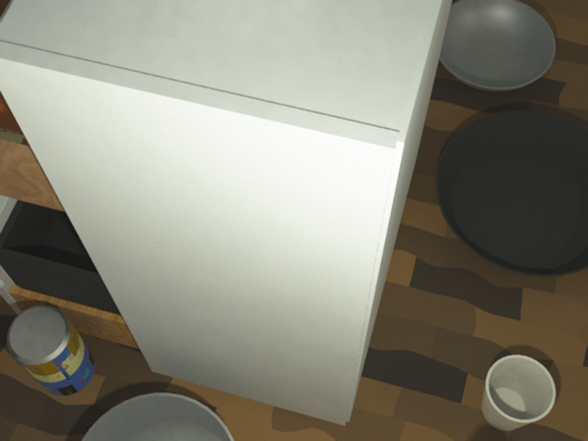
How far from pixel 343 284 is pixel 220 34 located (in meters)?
0.210

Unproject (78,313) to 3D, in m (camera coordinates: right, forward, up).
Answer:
(-0.239, 0.892, -0.103)

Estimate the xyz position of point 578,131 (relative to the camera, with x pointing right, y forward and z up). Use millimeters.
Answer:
(369, 1049, 115)

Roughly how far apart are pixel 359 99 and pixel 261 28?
0.073 meters

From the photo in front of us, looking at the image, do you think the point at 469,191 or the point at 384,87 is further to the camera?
the point at 469,191

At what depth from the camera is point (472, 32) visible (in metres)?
1.174

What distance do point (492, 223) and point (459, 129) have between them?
15.0 centimetres

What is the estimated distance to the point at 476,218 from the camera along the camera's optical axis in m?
1.032

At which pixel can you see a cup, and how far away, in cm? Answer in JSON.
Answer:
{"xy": [517, 392], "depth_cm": 92.4}

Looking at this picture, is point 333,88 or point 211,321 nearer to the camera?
point 333,88

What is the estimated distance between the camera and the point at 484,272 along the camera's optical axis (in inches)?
39.40

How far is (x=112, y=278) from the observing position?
702mm

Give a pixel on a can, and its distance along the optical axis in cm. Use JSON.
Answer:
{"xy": [51, 350], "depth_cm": 83.1}

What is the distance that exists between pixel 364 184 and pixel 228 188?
0.093m

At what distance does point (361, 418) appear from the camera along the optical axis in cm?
91.7

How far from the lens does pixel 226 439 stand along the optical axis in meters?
0.862

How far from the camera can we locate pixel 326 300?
61.0cm

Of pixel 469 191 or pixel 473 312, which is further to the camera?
pixel 469 191

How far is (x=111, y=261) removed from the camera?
667 millimetres
